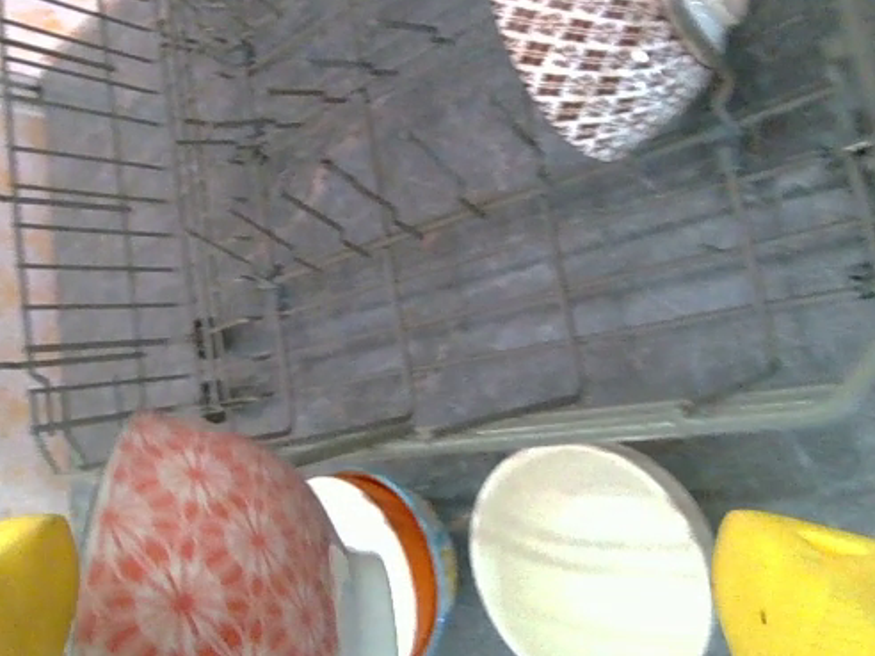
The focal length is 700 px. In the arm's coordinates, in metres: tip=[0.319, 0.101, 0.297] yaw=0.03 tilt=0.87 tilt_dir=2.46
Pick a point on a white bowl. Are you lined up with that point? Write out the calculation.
White bowl: at (591, 543)
Where the gripper would land if lowered straight down: (707, 438)
Error right in the picture: about -0.095 m
Error up in the picture: about -0.073 m
Picture right, in the arm's axes = (cos(yaw), sin(yaw)) = (cos(0.03), sin(0.03)) = (1.000, 0.030)
Picture up, in the arm's axes = (-sin(yaw), cos(yaw)) = (-0.030, 1.000)
Move = error right * picture right + error up * picture up = -0.095 * (1.000, 0.030) + (-0.073) * (-0.030, 1.000) = (-0.093, -0.076) m
Target = tip + move = (0.319, 0.101) + (-0.093, -0.076) = (0.226, 0.025) m
Length of the move = sqrt((-0.093)^2 + (-0.076)^2) = 0.120 m
Lined up (within 0.02 m)? 0.120 >= 0.02, so no
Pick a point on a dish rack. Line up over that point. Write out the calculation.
Dish rack: at (335, 249)
Where the gripper would land if lowered straight down: (707, 438)
Error right in the picture: about -0.300 m
Error up in the picture: about 0.089 m
Picture right, in the arm's axes = (cos(yaw), sin(yaw)) = (cos(0.03), sin(0.03)) = (1.000, 0.030)
Picture up, in the arm's axes = (-sin(yaw), cos(yaw)) = (-0.030, 1.000)
Move = error right * picture right + error up * picture up = -0.300 * (1.000, 0.030) + 0.089 * (-0.030, 1.000) = (-0.303, 0.080) m
Target = tip + move = (0.319, 0.101) + (-0.303, 0.080) = (0.016, 0.181) m
Length of the move = sqrt((-0.303)^2 + 0.080^2) = 0.313 m
Lined up already (within 0.02 m)? 0.313 >= 0.02, so no
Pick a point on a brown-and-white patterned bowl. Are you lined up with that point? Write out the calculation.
Brown-and-white patterned bowl: at (607, 68)
Where the gripper would land if lowered straight down: (707, 438)
Error right in the picture: about -0.039 m
Error up in the picture: about 0.121 m
Picture right, in the arm's axes = (cos(yaw), sin(yaw)) = (cos(0.03), sin(0.03)) = (1.000, 0.030)
Picture up, in the arm's axes = (-sin(yaw), cos(yaw)) = (-0.030, 1.000)
Move = error right * picture right + error up * picture up = -0.039 * (1.000, 0.030) + 0.121 * (-0.030, 1.000) = (-0.043, 0.120) m
Target = tip + move = (0.319, 0.101) + (-0.043, 0.120) = (0.276, 0.221) m
Length of the move = sqrt((-0.043)^2 + 0.120^2) = 0.127 m
Lined up (within 0.02 m)? 0.127 >= 0.02, so no
